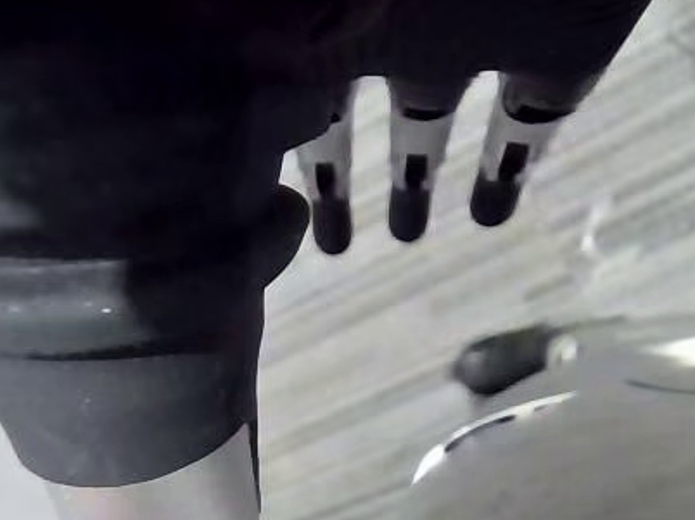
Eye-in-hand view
- Distance of point (602, 0) from the lens?
[A] 2.2 cm
[B] 4.9 cm
[C] 3.3 cm
[D] 7.3 cm
- D
- Distance of point (256, 85) from the lens?
[A] 1.5 cm
[B] 5.3 cm
[C] 2.9 cm
- B
- Distance of point (111, 348) from the lens?
[A] 5.6 cm
[B] 2.6 cm
- A
- Distance of point (320, 215) from the lens?
[A] 4.2 cm
[B] 10.3 cm
[C] 6.5 cm
[D] 16.1 cm
- D
- Distance of point (235, 401) from the lens?
[A] 6.9 cm
[B] 11.0 cm
[C] 4.4 cm
[D] 17.3 cm
- A
- Distance of point (567, 216) from the lens?
[A] 54.1 cm
[B] 26.5 cm
- A
- Next, the distance between point (320, 215) and point (567, 216).
[A] 20.6 cm
[B] 45.0 cm
- B
- How far into the scene is point (90, 353), counting from the camera?
[A] 11.6 cm
[B] 5.6 cm
- B
